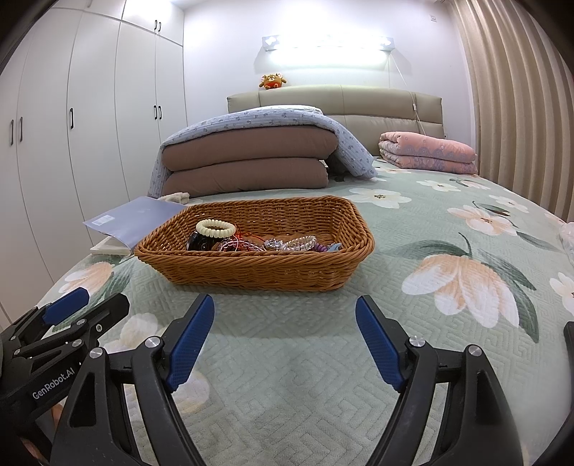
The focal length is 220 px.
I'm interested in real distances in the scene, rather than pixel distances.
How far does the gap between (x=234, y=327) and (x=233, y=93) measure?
208.9 cm

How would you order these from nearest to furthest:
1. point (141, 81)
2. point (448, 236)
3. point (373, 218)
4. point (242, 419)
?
point (242, 419) → point (448, 236) → point (373, 218) → point (141, 81)

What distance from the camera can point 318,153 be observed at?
2.266ft

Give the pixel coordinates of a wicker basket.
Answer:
(251, 269)

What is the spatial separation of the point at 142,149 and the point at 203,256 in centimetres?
159.0

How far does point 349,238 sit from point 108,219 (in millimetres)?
525

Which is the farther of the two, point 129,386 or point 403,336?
point 129,386

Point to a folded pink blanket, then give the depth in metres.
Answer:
[427, 152], 1.019 metres

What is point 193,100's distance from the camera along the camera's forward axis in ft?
5.629

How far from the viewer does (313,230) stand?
14.16 inches

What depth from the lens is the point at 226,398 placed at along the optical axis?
5.17 inches

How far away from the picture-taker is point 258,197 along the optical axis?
636mm

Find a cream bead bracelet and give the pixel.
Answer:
(216, 228)

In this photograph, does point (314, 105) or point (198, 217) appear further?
point (314, 105)

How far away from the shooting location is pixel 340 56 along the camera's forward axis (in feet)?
4.617

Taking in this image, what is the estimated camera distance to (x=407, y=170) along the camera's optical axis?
1029 millimetres

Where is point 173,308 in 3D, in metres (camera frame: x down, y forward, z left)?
(0.083, 0.228, 0.134)

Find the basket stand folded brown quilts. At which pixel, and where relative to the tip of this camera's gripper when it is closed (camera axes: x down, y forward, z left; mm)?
(251, 161), offset (-292, 565, 116)

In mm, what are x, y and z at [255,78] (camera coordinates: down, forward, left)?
(-1446, 1592, 273)

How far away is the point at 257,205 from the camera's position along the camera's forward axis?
367 millimetres

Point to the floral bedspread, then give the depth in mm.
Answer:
[395, 251], 302 mm

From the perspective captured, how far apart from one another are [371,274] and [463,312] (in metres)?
0.129
